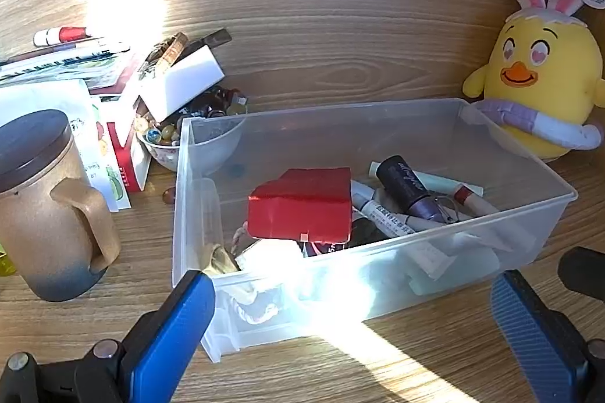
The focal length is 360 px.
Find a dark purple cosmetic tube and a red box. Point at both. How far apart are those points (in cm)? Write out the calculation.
Dark purple cosmetic tube: pixel (394, 173), depth: about 27.6 cm
Red box: pixel (306, 204), depth: about 18.3 cm
Difference across the image: about 5.8 cm
Depth difference = 27.6 - 18.3 = 9.3 cm
Straight-line distance = sqrt(difference across the image^2 + depth difference^2) = sqrt(5.8^2 + 9.3^2) = 11.0 cm
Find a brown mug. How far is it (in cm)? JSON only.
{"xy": [54, 234], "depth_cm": 15.9}
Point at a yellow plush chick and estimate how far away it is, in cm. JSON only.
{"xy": [539, 84], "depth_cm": 32.8}
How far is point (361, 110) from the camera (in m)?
0.302
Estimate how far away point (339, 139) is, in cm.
31.2
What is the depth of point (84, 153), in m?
0.218
